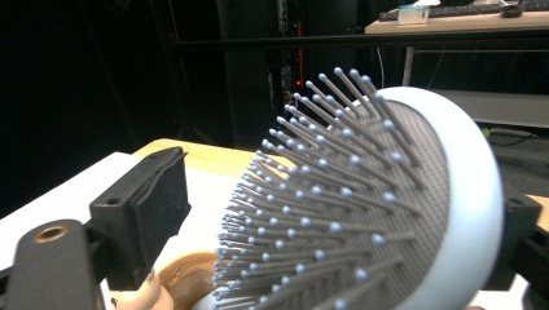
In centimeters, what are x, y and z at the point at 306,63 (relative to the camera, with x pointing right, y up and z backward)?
(21.1, 59.7, -184.2)

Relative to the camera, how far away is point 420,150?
6.7 centimetres

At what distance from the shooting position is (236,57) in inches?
50.80

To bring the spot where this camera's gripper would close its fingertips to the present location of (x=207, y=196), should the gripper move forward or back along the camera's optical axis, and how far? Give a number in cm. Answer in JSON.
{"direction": "forward", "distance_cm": 27.5}

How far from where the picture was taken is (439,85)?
1562 millimetres

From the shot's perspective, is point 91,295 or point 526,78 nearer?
point 91,295

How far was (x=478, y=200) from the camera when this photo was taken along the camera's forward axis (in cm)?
5.8

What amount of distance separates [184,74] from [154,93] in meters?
0.18

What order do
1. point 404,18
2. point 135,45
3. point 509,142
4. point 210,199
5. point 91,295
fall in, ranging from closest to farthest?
point 91,295 → point 210,199 → point 404,18 → point 135,45 → point 509,142

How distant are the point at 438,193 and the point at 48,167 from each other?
4.285 feet

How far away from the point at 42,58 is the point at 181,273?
114.2 cm

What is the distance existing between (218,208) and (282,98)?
1546 mm

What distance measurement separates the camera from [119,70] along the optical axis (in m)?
1.22

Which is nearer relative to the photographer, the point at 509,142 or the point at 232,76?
the point at 232,76

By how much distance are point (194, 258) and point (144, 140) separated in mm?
1341

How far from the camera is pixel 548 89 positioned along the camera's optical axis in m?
1.34

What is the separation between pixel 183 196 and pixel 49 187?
1.26 metres

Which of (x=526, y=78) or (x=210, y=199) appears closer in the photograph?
(x=210, y=199)

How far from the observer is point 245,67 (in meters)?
1.36

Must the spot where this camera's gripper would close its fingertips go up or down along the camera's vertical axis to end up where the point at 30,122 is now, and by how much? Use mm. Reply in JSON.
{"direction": "up", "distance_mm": 120}

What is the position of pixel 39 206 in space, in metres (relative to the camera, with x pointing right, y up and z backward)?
(-0.335, -0.073, -0.399)

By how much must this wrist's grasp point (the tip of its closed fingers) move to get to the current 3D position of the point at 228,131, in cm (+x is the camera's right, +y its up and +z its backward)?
(-23.8, 12.7, -131.4)

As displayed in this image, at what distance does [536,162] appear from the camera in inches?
58.47

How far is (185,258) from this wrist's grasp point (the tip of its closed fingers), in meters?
0.12

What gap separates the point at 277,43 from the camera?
3.356 feet

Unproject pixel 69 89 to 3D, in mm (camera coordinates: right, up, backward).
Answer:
(-773, 247, -1056)

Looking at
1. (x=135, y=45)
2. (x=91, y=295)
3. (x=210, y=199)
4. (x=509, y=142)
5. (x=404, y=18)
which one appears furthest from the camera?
(x=509, y=142)
